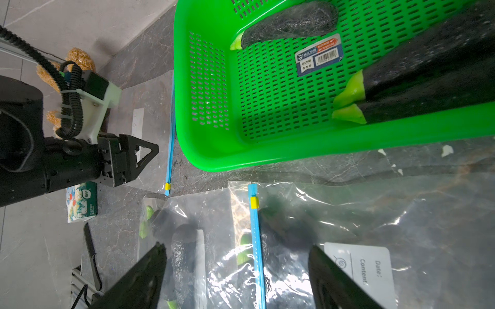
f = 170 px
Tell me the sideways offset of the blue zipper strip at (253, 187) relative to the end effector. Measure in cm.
1.8 centimetres right
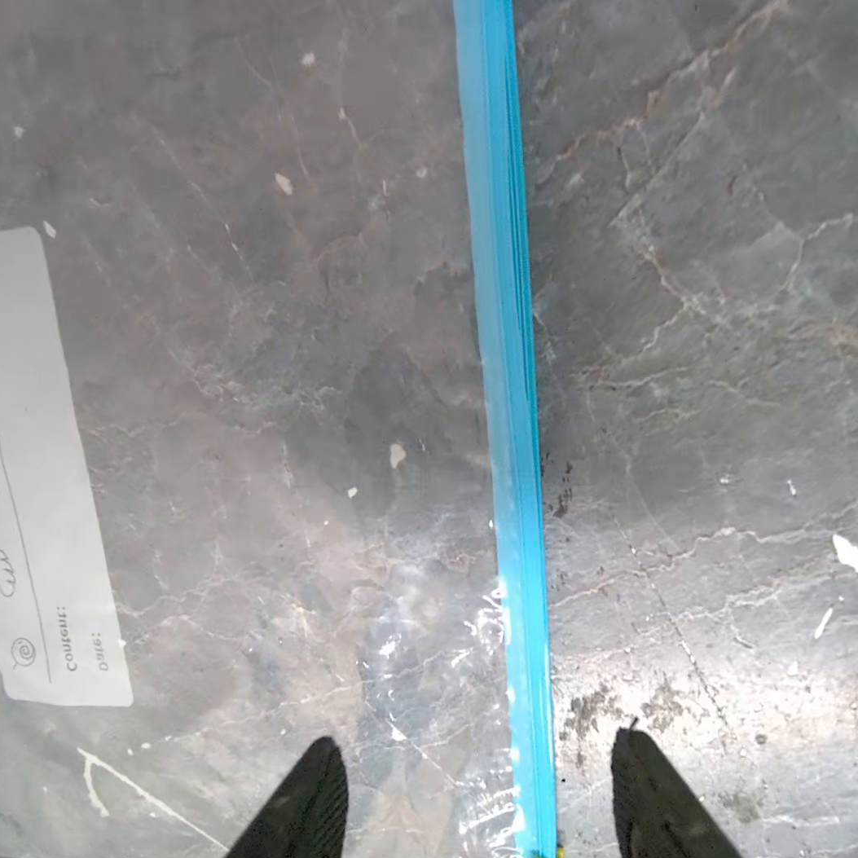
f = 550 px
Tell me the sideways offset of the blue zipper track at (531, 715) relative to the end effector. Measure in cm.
1.4 centimetres right
